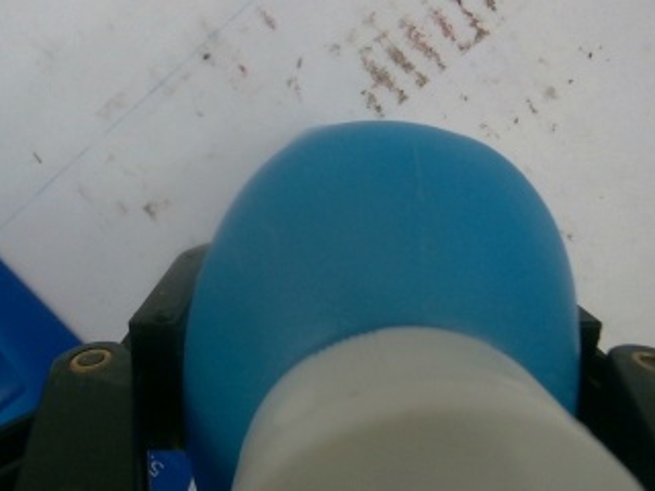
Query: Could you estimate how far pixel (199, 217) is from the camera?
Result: around 8.5 inches
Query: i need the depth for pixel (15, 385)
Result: around 6.8 inches
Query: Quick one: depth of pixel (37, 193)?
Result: around 8.2 inches
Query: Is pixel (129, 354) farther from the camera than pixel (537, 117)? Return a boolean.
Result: false
